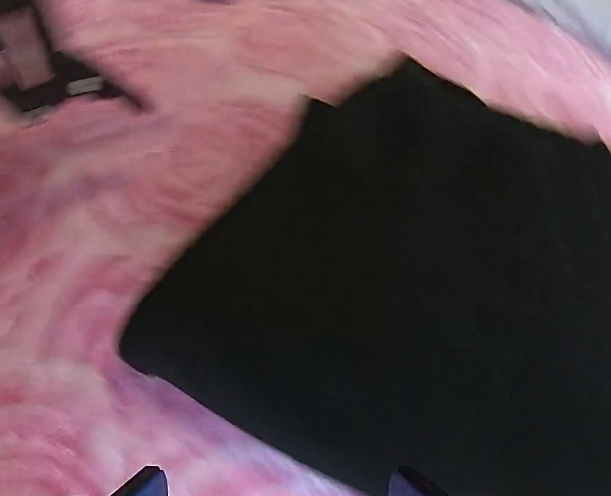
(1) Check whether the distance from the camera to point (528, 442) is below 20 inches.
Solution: yes
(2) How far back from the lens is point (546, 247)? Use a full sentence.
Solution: The camera sees point (546, 247) at a depth of 12.6 inches.
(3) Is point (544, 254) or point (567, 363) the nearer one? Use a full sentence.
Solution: Comparing point (544, 254) and point (567, 363), the smaller distance from the camera belongs to point (567, 363).
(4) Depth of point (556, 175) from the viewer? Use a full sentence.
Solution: The camera's distance to point (556, 175) comes out to 14.3 inches.
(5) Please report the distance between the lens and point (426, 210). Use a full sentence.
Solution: Point (426, 210) lies at roughly 12.3 inches from the camera.
